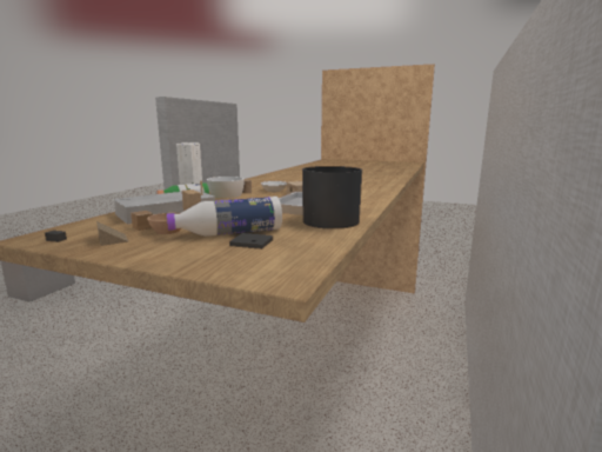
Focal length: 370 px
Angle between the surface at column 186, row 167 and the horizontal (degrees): 90 degrees
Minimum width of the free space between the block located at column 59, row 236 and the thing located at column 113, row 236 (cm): 5.4 cm
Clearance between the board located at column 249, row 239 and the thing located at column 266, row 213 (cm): 1.2 cm
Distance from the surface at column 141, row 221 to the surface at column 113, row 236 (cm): 9.3 cm
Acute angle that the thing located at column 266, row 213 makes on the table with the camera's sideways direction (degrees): 21 degrees
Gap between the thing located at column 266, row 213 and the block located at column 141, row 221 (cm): 8.4 cm
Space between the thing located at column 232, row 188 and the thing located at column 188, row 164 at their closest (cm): 1.3 cm
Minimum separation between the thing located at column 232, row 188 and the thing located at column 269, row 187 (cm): 6.5 cm
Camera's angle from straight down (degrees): 75 degrees
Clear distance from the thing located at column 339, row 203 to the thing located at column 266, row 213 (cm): 6.4 cm
